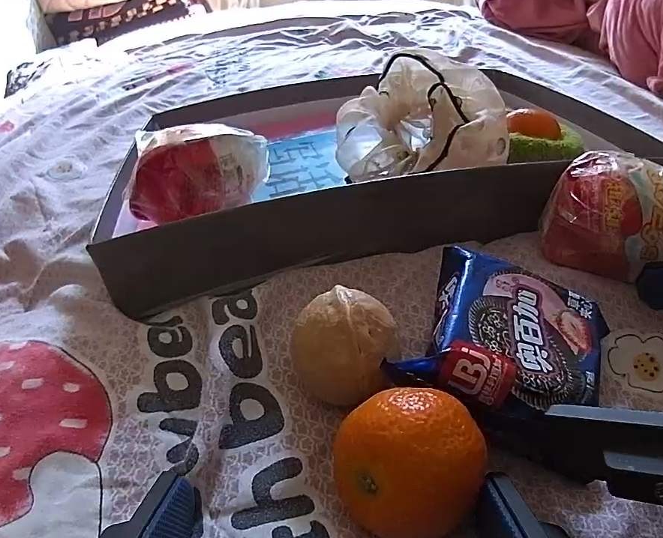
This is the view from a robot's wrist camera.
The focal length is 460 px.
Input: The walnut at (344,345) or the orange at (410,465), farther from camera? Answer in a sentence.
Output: Comparing how far the walnut at (344,345) and the orange at (410,465) are from the camera, the farther is the walnut.
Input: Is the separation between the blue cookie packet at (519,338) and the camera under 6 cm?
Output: no
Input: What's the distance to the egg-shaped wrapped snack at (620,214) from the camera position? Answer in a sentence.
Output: The camera is separated from the egg-shaped wrapped snack at (620,214) by 15.2 cm.
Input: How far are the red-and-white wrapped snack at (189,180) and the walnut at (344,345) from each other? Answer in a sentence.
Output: The distance from the red-and-white wrapped snack at (189,180) to the walnut at (344,345) is 10.7 cm.
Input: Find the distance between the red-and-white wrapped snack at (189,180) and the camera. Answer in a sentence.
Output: The red-and-white wrapped snack at (189,180) appears at a camera distance of 18.9 cm.
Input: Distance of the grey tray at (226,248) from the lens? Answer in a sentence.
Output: The grey tray at (226,248) appears at a camera distance of 17.4 cm.
